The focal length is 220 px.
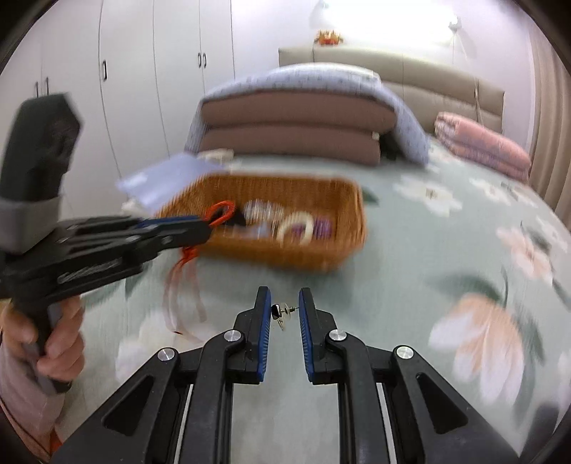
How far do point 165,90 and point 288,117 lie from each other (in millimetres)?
1077

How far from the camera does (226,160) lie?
622 mm

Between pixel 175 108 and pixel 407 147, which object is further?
pixel 175 108

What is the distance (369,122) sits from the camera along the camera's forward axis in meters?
0.538

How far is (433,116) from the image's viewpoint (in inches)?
43.82

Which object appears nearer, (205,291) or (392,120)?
(205,291)

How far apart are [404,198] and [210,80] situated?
1.739m

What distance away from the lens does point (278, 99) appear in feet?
1.835

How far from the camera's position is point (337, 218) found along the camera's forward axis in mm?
346

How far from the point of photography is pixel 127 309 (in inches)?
8.86

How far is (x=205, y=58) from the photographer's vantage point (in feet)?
3.954

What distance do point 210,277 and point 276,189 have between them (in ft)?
0.631

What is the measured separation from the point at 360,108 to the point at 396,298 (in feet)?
1.754

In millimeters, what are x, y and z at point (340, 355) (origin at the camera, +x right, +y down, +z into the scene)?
(21, 43, 71)

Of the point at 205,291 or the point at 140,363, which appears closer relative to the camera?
the point at 140,363

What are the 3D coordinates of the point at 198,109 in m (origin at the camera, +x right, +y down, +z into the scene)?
(-0.303, -0.452, 0.632)

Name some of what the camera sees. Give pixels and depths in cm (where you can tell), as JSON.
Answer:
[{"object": "small gold earring", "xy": [282, 311]}, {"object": "bed", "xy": [410, 285], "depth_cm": 24.4}, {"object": "padded headboard", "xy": [446, 86]}]

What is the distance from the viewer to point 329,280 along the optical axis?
0.262 meters
